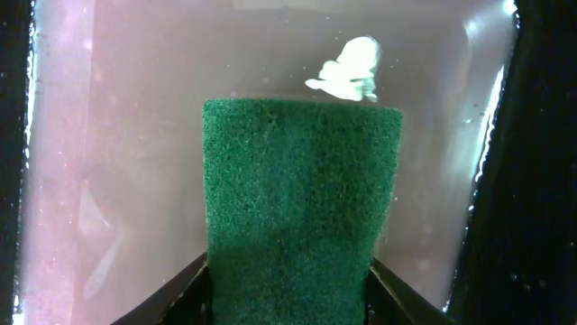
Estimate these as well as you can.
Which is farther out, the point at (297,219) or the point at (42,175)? point at (42,175)
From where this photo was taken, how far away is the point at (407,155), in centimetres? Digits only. 10.7
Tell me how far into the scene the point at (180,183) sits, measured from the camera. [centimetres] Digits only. 11.3
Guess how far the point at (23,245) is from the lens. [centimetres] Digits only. 11.8
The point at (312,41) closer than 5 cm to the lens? No.
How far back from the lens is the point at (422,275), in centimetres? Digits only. 11.1
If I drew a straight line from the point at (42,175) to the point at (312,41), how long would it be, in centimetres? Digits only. 11.6
